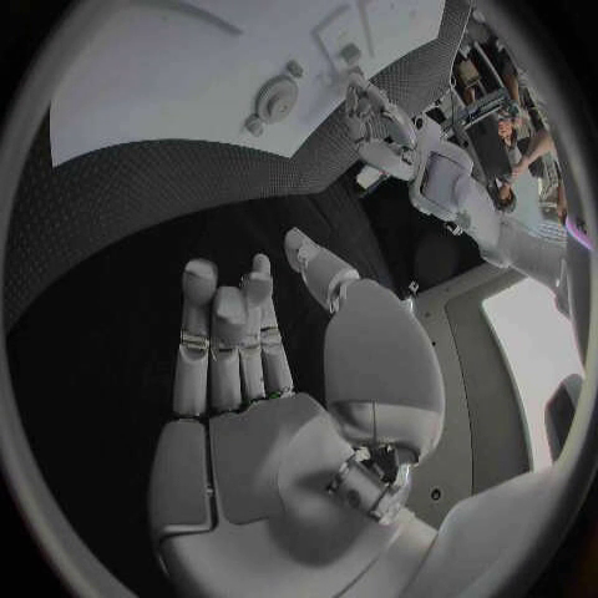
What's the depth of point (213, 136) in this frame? Estimated at 16.3cm.
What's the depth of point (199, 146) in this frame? Estimated at 16.6cm.
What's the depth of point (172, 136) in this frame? Estimated at 12.0cm.
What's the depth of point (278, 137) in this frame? Estimated at 24.8cm.
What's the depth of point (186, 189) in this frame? Estimated at 21.3cm.
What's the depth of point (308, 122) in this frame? Estimated at 24.9cm.
